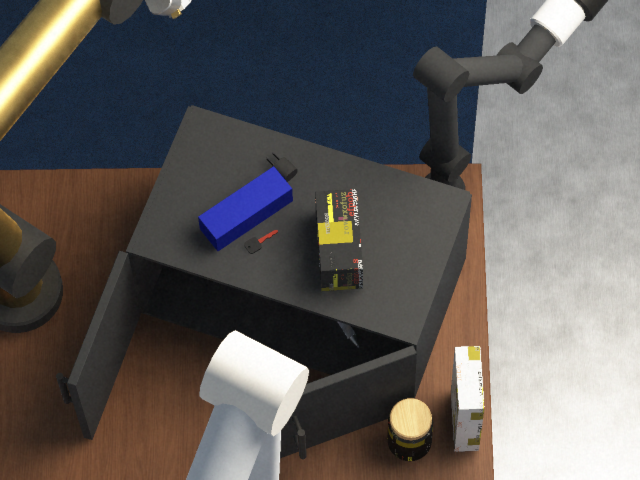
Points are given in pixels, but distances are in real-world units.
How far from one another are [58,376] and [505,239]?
1.502 m

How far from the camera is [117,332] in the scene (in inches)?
138.63

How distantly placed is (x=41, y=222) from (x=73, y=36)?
21.23 inches

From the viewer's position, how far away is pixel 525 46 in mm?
3527

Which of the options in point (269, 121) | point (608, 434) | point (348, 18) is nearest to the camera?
point (348, 18)

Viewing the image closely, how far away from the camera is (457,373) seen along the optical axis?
3405 mm

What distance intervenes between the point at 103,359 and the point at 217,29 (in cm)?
62.4

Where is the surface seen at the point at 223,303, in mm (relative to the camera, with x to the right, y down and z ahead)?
(-151, 99, 3647)

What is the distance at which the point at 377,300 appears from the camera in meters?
3.402

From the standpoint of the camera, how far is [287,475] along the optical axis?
3534 millimetres

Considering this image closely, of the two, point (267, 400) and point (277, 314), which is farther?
point (277, 314)

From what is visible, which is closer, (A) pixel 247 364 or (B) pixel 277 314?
(A) pixel 247 364

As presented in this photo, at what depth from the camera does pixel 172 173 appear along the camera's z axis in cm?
349.5

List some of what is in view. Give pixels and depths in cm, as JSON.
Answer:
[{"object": "box", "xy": [467, 398], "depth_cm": 338.8}, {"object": "plug", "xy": [284, 167], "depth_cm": 347.2}]

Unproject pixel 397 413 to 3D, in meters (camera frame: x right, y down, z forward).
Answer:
(0.115, 0.258, 3.462)

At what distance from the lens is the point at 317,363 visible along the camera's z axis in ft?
11.815

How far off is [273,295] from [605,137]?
1.570 metres

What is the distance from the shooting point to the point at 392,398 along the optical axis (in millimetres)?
3494
